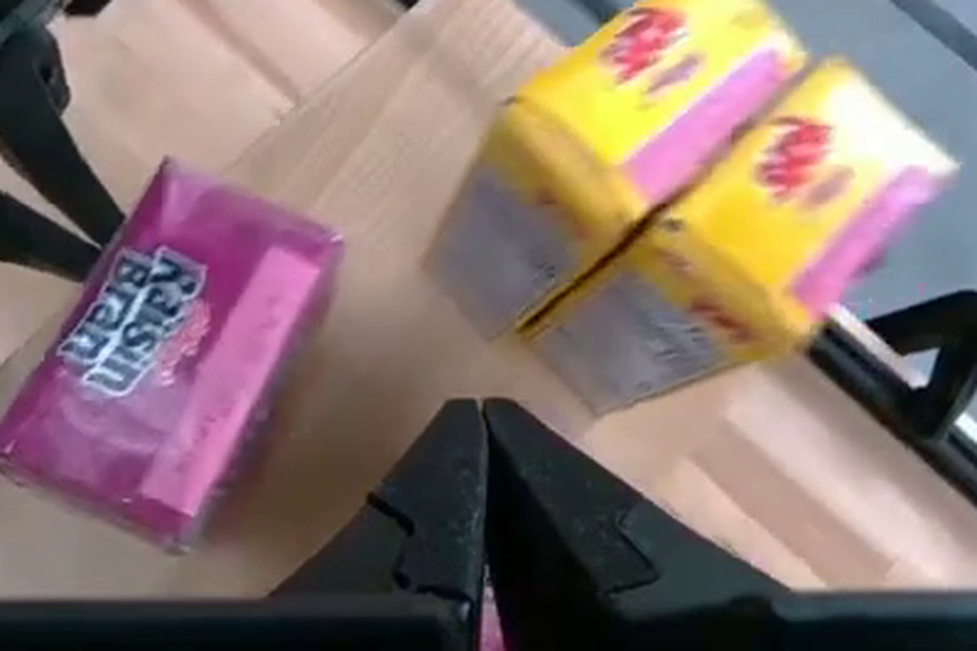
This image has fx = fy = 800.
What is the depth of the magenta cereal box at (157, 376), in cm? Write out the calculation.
Actual span ~ 6.8 cm
Edges: (80, 507), (264, 199)
Apparent span = sqrt((264 - 80)**2 + (507 - 199)**2) = 359 px
Depth = focal length * actual span / apparent span = 800 * 6.8 / 359 = 15.2 cm
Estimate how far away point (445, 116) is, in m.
0.308
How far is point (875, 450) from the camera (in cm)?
45.6
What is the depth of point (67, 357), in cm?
14.7
